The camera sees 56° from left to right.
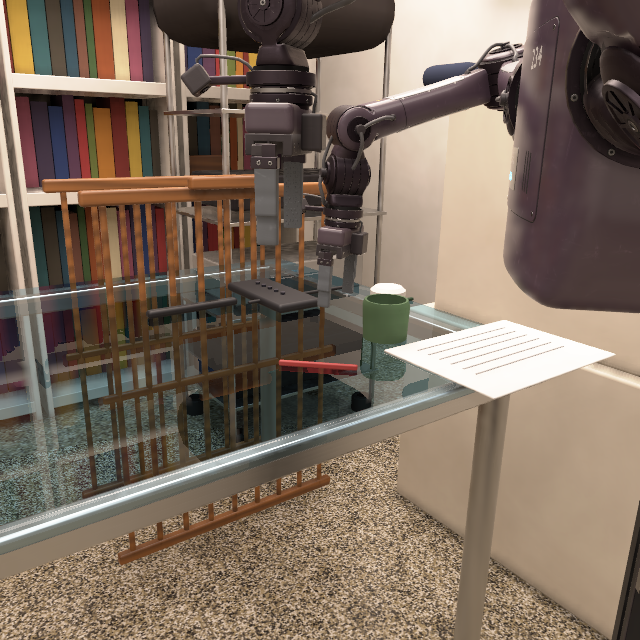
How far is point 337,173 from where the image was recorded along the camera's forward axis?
0.972 m

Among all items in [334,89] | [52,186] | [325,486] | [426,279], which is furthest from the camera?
[334,89]

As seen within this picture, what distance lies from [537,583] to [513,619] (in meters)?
0.139

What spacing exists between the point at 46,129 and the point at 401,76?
1.755 metres

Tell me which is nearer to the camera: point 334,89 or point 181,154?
point 181,154

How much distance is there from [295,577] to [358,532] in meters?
0.271

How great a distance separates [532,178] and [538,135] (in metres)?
0.035

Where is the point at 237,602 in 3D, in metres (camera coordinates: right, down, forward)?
(-0.214, 0.733, 1.545)

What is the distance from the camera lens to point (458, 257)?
1.690 metres

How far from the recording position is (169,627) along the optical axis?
1463mm

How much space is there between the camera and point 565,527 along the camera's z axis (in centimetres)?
149.6

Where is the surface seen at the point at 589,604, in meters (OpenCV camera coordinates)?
(0.667, 0.704, 1.475)

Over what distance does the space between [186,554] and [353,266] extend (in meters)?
1.084

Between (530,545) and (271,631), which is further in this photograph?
(530,545)

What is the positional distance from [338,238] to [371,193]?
2533mm

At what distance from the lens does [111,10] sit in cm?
237.6

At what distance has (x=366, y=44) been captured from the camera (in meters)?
2.161

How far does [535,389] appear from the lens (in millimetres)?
1502

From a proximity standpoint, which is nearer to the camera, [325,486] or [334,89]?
[325,486]

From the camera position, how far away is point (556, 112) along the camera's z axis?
0.458m

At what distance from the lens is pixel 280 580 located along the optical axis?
1.624 metres

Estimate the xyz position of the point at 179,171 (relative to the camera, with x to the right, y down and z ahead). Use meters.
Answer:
(-0.619, -0.655, 2.626)

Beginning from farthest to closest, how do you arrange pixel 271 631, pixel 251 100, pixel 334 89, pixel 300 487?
pixel 334 89
pixel 300 487
pixel 271 631
pixel 251 100
